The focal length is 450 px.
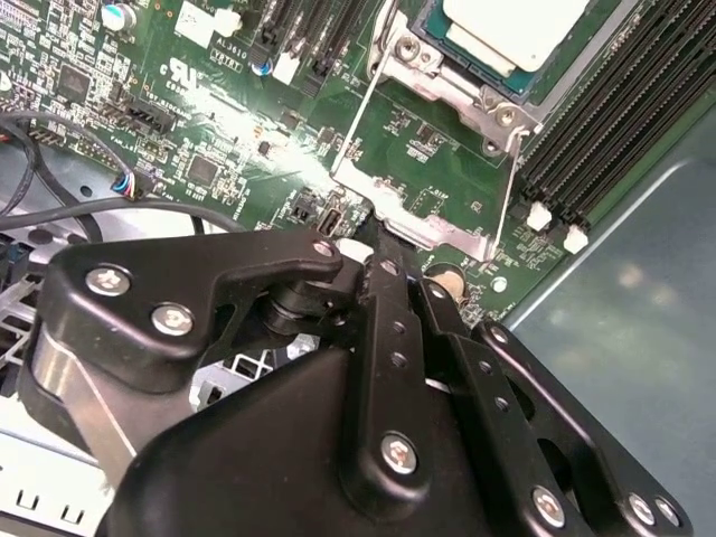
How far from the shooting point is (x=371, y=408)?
0.068 meters

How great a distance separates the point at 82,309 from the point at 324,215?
0.131 meters

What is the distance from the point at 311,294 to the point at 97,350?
5.6cm

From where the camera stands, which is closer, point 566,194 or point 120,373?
point 120,373

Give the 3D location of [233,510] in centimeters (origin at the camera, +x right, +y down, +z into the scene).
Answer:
(-1.4, 2.9, 5.2)

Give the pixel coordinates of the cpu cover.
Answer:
[410, 225]

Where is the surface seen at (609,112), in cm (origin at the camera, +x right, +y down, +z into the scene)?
(9.8, -6.0, 17.1)

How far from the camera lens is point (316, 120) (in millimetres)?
180

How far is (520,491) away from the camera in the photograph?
0.066 meters

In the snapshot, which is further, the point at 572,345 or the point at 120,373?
the point at 572,345

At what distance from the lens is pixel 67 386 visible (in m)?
0.068

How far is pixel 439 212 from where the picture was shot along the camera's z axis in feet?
0.653

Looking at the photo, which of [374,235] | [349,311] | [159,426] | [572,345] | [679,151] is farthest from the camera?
[572,345]

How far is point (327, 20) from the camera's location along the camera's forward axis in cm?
15.9

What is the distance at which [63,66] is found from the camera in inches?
6.79

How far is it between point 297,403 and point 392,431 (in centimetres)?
1.6

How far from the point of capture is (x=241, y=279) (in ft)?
0.293

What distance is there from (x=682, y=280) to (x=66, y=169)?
282mm
